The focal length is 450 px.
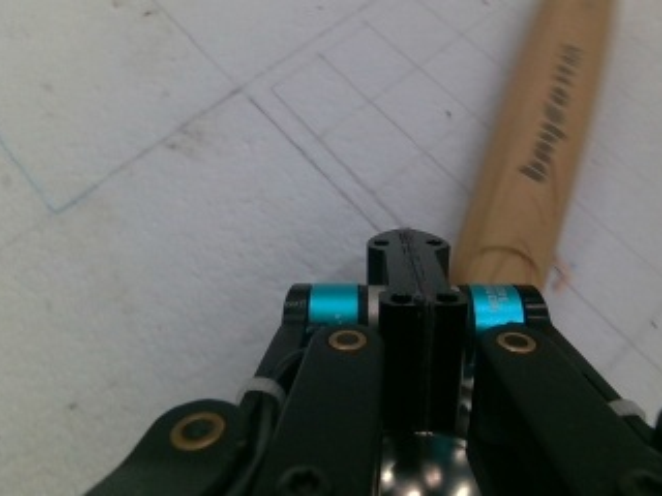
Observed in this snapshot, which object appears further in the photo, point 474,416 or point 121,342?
point 121,342

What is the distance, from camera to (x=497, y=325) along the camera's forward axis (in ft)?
0.24

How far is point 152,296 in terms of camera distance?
0.12 meters

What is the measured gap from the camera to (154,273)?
12.2 cm

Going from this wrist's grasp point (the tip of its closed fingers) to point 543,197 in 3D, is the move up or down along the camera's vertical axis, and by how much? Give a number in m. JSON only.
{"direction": "up", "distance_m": 0.021}

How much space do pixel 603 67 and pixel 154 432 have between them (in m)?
0.15

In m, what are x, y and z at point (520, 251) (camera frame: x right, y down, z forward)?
(0.043, 0.001, 0.099)

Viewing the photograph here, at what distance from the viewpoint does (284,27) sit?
0.492 ft

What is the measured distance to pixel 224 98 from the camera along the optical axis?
0.14 m

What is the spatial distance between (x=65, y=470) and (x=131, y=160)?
0.08 meters

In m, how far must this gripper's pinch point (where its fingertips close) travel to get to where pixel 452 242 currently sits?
0.02

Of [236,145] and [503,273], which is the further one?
[236,145]

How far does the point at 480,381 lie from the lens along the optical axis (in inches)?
2.72

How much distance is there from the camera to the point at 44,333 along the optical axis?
119 mm

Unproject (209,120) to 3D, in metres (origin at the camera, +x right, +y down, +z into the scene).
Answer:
(-0.036, -0.039, 0.139)

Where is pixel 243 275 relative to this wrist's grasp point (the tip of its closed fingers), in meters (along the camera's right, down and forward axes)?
(-0.040, 0.000, 0.007)

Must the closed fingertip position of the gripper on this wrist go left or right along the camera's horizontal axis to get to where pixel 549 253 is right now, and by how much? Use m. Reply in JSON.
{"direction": "right", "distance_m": 0.039}

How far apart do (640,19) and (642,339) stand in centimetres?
10.6

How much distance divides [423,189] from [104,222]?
0.09 m

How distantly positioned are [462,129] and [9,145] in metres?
0.14

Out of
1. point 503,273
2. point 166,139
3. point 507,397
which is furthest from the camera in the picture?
point 166,139

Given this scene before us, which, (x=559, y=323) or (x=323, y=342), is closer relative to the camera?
(x=323, y=342)

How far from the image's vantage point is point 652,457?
46 mm

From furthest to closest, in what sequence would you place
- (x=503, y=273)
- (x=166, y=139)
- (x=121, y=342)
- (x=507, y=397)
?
(x=166, y=139) > (x=121, y=342) > (x=503, y=273) > (x=507, y=397)

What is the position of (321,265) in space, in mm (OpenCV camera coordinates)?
(-2, 5, 119)

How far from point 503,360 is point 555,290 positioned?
56 mm

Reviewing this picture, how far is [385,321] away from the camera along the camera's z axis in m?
0.08
